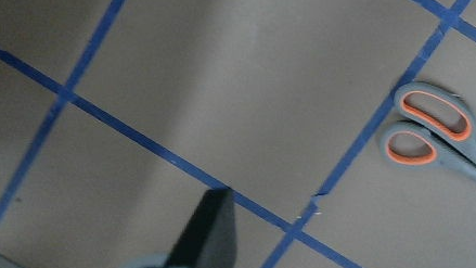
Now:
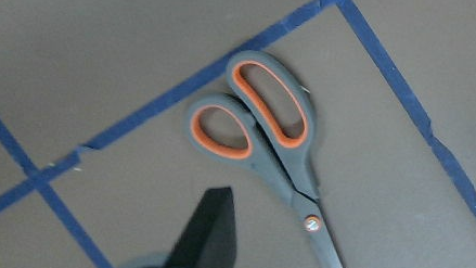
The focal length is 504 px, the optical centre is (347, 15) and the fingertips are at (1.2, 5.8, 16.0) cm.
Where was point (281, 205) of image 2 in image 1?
[472, 182]
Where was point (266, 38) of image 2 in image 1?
[413, 71]
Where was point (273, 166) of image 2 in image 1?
[456, 157]
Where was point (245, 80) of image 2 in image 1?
[411, 106]
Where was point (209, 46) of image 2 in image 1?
[375, 92]
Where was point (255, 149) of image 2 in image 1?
[438, 150]
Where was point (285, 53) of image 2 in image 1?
[431, 76]
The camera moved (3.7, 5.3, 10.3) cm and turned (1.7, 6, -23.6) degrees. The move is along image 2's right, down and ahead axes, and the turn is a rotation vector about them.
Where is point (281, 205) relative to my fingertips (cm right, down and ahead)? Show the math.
Match in image 1: (472, 182)
Lens distortion: small
With the camera's turn undone = (472, 182) rotated by (-1.7, -6, 23.6) degrees = (340, 222)
Disparity in x = 340 - 281 = 59 px
Pixels from centre = 340 - 347 = -7 px
Depth = (focal length * move right - pixels from centre * move ahead) / disparity = (504 * 3.7 - (-7) * 10.3) / 59 = (1864.8 - (-72.1)) / 59 = 1936.9 / 59 = 32.8 cm
Right of the camera = (x - centre x) * depth / focal length = (281 - 347) * 32.8 / 504 = -4.3 cm
Down from the camera = (y - centre y) * depth / focal length = (205 - 15) * 32.8 / 504 = 12.4 cm
Offset = (right, down, depth) - fingertips = (-4.3, 12.4, 32.8) - (1.2, 5.8, 16.0) = (-5.5, 6.6, 16.8) cm
Would the fingertips close on that exact spot? no
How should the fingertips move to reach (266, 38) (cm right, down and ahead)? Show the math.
Match in image 1: (413, 71)
Lens distortion: small
With the camera's turn undone = (413, 71) rotated by (-1.7, -6, 23.6) degrees = (331, 96)
Disparity in x = 331 - 266 = 65 px
Pixels from centre = 331 - 347 = -16 px
Depth = (focal length * move right - pixels from centre * move ahead) / disparity = (504 * 3.7 - (-16) * 10.3) / 65 = (1864.8 - (-164.8)) / 65 = 2029.6 / 65 = 31.2 cm
Right of the camera = (x - centre x) * depth / focal length = (266 - 347) * 31.2 / 504 = -5.0 cm
Down from the camera = (y - centre y) * depth / focal length = (38 - 15) * 31.2 / 504 = 1.4 cm
Offset = (right, down, depth) - fingertips = (-5.0, 1.4, 31.2) - (1.2, 5.8, 16.0) = (-6.2, -4.4, 15.2) cm
Would the fingertips close on that exact spot? no
